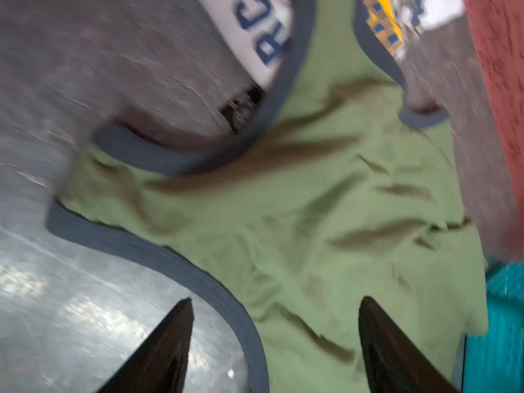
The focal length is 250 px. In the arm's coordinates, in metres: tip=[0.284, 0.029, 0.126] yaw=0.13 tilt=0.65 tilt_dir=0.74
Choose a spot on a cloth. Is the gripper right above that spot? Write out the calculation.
Cloth: pixel (316, 211)
Where the gripper would land: (194, 226)
Error right in the picture ≈ 0.125 m
Error up in the picture ≈ -0.007 m, ignoring height (the point only appears above the landing spot because of the viewpoint)
Picture right, in the arm's axes = (cos(yaw), sin(yaw)) = (cos(0.13), sin(0.13)) = (0.992, 0.130)
Picture up, in the arm's axes = (-sin(yaw), cos(yaw)) = (-0.130, 0.992)
Move = error right × picture right + error up × picture up = 0.125 × (0.992, 0.130) + (-0.007) × (-0.130, 0.992) = (0.125, 0.009) m
Target = tip + move = (0.284, 0.029) + (0.125, 0.009) = (0.409, 0.038) m
Distance to move = √(0.125² + 0.009²) = 0.125 m
Lined up (within 0.02 m)? 0.125 ≥ 0.02, so no
